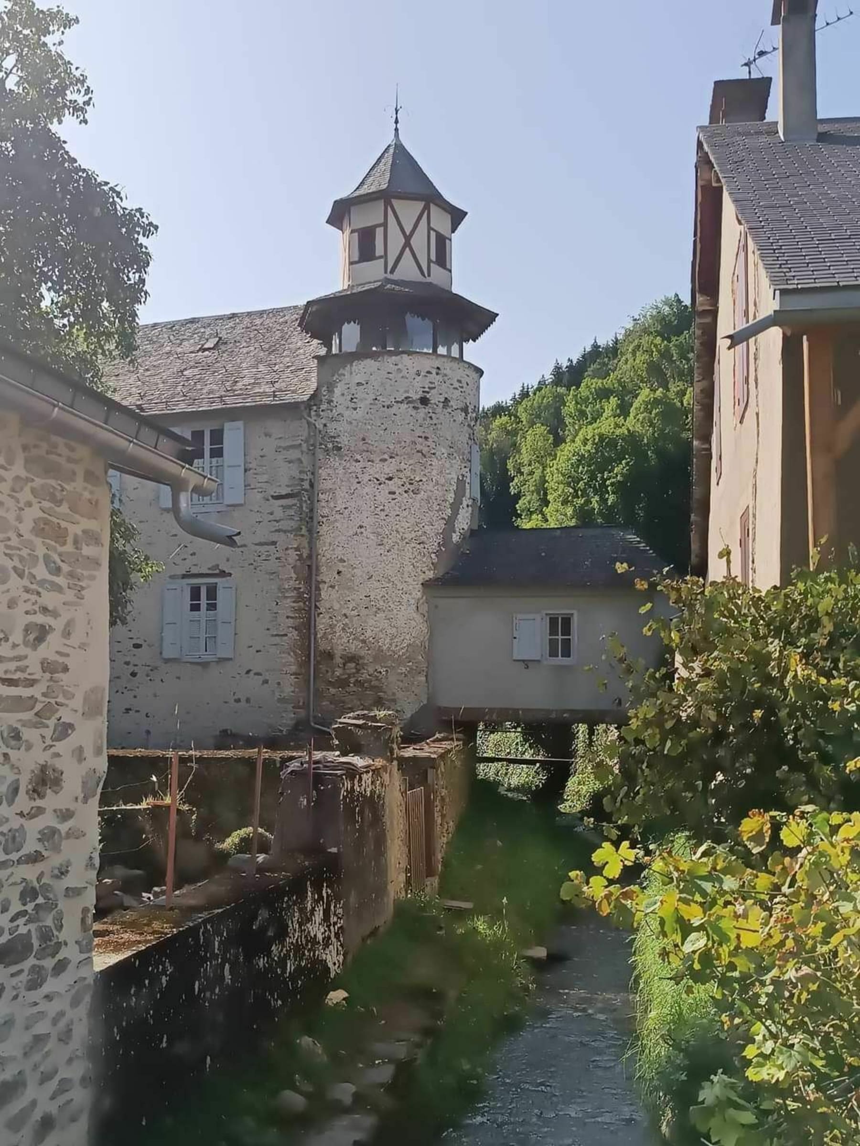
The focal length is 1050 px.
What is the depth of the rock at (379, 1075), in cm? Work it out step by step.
Edges: (359, 1076), (394, 1075)
Physical size ≈ 23.8 cm
Size in pixels = √((394 − 359)² + (1076 − 1075)²) = 35 px
Depth = focal length × physical size ÷ size in pixels = 1050 × 23.8 ÷ 35 = 714.0 cm
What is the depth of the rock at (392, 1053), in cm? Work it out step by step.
Edges: (371, 1050), (413, 1047)
Physical size ≈ 30.5 cm
Size in pixels = √((413 − 371)² + (1050 − 1047)²) = 42 px
Depth = focal length × physical size ÷ size in pixels = 1050 × 30.5 ÷ 42 = 762.5 cm
